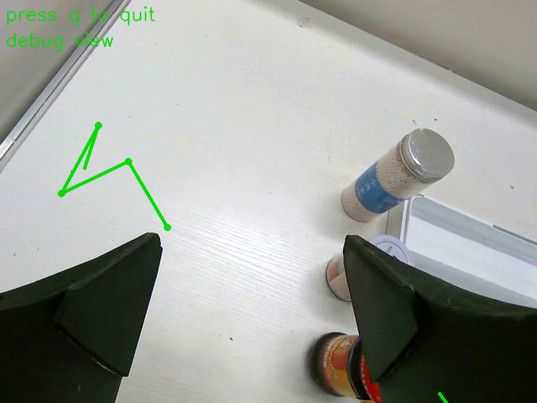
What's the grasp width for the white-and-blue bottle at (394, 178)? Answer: 5.7 cm
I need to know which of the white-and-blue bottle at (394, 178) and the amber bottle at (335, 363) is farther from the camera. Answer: The white-and-blue bottle is more distant.
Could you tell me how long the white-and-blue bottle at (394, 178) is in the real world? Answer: Roughly 15.5 cm.
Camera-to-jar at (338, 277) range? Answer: Depth: 38.9 cm.
